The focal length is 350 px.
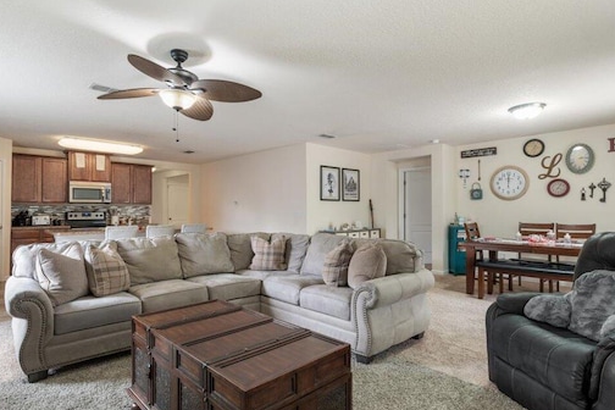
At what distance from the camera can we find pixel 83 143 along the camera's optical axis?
5753 mm

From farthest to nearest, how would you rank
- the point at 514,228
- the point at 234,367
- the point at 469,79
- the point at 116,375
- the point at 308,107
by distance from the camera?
the point at 514,228 > the point at 308,107 > the point at 469,79 > the point at 116,375 > the point at 234,367

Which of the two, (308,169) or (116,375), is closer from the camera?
(116,375)

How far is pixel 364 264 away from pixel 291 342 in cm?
143

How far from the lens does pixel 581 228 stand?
4751 mm

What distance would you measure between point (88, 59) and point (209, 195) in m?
5.73

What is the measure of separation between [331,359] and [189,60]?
90.8 inches

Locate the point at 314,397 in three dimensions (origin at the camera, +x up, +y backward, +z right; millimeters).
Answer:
(-821, -1485, 26)

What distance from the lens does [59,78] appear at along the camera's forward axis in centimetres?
298

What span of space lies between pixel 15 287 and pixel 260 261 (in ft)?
7.44

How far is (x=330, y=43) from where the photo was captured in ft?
8.08

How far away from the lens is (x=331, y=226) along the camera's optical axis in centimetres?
656

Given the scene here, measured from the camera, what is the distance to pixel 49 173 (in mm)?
6198

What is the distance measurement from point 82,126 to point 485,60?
4849 millimetres

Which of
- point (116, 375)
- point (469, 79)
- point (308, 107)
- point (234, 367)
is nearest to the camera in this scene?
point (234, 367)

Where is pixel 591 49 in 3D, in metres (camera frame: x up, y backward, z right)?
(1.13, -2.63, 2.05)

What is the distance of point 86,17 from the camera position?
80.5 inches

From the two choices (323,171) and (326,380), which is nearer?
(326,380)

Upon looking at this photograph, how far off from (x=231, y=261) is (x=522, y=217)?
4.73m

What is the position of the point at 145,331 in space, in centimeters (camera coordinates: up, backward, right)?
(-72, -196, -93)

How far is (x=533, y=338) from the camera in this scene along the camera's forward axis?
2016 millimetres

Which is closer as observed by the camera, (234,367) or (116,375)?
(234,367)

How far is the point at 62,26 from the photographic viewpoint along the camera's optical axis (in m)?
2.14
